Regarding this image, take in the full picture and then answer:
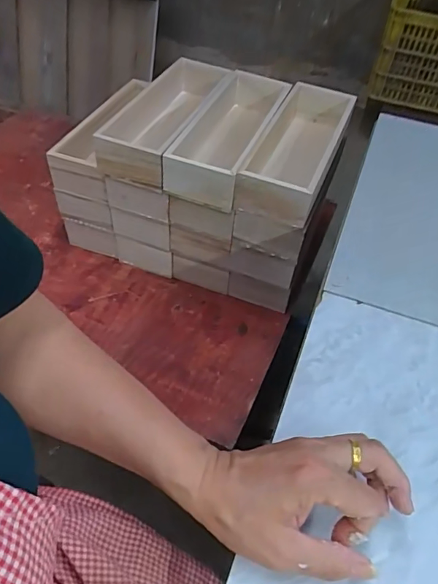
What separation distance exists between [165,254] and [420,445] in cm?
50.6

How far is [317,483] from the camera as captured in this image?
29.0 cm

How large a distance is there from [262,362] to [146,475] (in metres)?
0.40

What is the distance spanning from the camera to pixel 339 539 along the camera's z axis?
0.30 metres

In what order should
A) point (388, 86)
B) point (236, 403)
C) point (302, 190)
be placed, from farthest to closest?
point (388, 86) → point (236, 403) → point (302, 190)

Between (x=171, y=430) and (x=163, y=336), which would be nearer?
(x=171, y=430)

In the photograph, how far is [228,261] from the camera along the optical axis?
0.73 metres

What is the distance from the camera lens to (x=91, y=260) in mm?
827

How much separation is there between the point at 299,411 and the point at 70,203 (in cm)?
54.6

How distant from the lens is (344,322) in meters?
0.46

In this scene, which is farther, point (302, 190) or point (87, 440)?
point (302, 190)

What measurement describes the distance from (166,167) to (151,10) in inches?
55.14

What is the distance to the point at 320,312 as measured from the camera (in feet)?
1.54

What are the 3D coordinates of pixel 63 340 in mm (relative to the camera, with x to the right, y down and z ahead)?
(-107, 34, 322)

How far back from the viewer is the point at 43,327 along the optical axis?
0.32 m

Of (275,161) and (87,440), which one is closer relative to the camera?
(87,440)

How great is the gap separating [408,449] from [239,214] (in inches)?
14.88

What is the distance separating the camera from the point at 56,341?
1.047 ft

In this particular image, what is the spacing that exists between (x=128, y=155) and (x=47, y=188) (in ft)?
1.38

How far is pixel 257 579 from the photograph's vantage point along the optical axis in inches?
12.41

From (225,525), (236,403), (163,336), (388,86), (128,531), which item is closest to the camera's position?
(225,525)

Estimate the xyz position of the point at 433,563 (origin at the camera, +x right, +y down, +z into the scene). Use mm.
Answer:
(150, 190, 324)

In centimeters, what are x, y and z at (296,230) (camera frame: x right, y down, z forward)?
(10.4, -8.3, 62.7)
